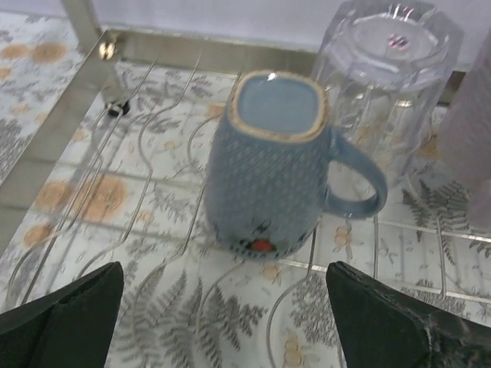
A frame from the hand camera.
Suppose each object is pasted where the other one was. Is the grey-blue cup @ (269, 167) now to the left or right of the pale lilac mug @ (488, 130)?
right

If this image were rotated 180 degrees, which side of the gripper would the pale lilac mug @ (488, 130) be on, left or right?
left

